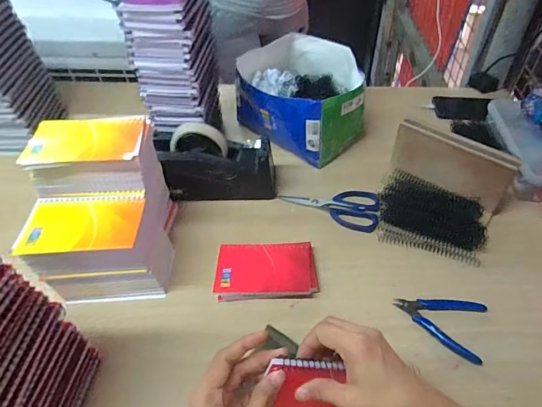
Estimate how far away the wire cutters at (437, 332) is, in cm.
53.0
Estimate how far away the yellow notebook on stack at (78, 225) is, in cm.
46.7
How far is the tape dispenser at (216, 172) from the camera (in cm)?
62.6
